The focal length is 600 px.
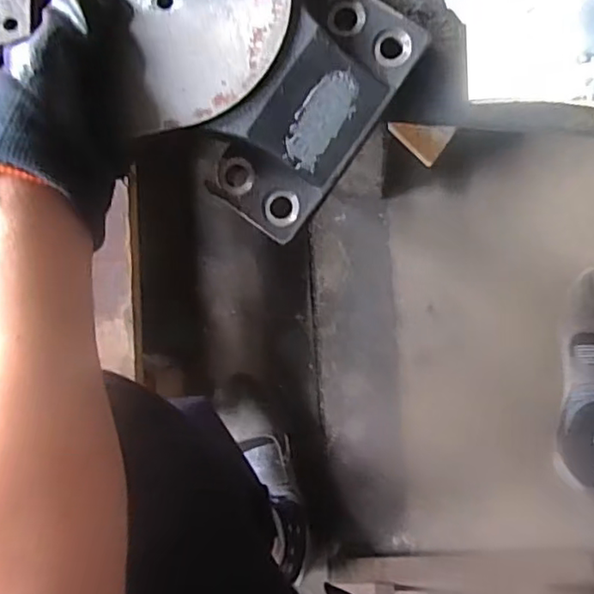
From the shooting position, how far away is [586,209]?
2.061 feet

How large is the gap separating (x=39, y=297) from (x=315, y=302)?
1.425 ft

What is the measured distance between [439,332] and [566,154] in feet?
0.767

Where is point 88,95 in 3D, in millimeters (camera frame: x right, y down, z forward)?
(-110, -107, 320)

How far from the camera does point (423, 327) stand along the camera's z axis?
2.222ft

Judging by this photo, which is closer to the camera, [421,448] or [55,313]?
[55,313]

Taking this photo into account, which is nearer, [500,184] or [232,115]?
[232,115]

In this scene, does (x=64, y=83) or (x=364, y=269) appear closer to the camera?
(x=64, y=83)

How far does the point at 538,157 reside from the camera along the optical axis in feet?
2.044

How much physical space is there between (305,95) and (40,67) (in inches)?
5.26

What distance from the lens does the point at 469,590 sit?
663 mm

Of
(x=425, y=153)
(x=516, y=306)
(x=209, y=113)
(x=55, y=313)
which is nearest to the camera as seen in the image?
(x=55, y=313)

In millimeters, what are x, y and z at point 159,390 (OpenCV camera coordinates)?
(-143, 97, 642)

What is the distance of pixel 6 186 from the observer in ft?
0.941

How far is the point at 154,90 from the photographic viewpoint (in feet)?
1.081

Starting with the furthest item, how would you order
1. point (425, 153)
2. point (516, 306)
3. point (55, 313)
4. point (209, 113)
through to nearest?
1. point (516, 306)
2. point (425, 153)
3. point (209, 113)
4. point (55, 313)

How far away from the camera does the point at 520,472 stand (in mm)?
654

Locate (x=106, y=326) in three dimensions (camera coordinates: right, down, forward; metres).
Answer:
(-0.179, 0.027, 0.577)

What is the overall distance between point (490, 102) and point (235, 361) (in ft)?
1.462

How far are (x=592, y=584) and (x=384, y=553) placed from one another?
0.221 m

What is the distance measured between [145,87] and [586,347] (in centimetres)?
48.3

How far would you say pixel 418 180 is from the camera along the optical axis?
66.3 centimetres

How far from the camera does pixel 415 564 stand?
0.676 meters
